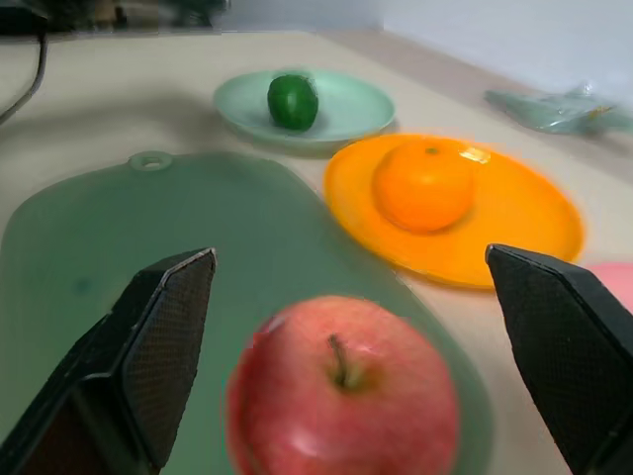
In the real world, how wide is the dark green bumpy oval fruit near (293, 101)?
That'd be about 5.0 centimetres.
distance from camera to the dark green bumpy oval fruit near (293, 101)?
About 38.5 centimetres.
